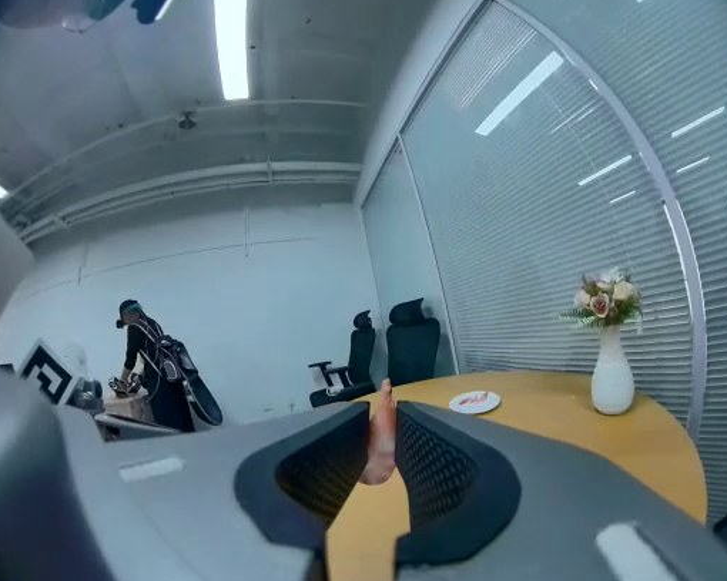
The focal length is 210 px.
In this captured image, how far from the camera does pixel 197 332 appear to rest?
1.987 m

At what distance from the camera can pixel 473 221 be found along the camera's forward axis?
0.924 metres

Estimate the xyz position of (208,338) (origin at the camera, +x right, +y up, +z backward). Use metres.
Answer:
(-1.639, -0.491, -2.003)

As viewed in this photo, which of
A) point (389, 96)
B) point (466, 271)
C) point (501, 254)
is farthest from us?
point (389, 96)

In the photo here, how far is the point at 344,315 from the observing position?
2.348 metres

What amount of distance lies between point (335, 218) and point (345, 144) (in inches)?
39.83

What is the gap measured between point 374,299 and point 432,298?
3.518ft

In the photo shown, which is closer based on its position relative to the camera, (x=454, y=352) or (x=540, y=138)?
(x=540, y=138)

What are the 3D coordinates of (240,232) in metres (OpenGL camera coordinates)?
(-1.427, 0.665, -2.292)

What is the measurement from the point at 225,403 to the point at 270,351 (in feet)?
2.463

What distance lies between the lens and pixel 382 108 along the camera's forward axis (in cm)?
155.9

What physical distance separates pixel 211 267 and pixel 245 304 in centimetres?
59.4

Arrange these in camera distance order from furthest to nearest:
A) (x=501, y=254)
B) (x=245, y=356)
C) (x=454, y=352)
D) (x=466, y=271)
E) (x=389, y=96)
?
(x=245, y=356) → (x=389, y=96) → (x=454, y=352) → (x=466, y=271) → (x=501, y=254)

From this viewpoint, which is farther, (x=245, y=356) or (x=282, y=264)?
(x=282, y=264)

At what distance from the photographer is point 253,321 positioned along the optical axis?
214.3cm

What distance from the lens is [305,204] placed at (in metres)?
2.533

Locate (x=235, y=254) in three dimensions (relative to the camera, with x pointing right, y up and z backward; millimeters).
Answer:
(-1432, 408, -2237)

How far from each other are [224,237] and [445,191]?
2.356 metres

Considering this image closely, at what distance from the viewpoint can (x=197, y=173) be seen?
1732 millimetres

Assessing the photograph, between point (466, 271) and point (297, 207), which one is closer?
point (466, 271)

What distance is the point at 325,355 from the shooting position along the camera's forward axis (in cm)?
222.7

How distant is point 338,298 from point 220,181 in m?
1.776

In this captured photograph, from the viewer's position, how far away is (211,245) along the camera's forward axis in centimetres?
219.1
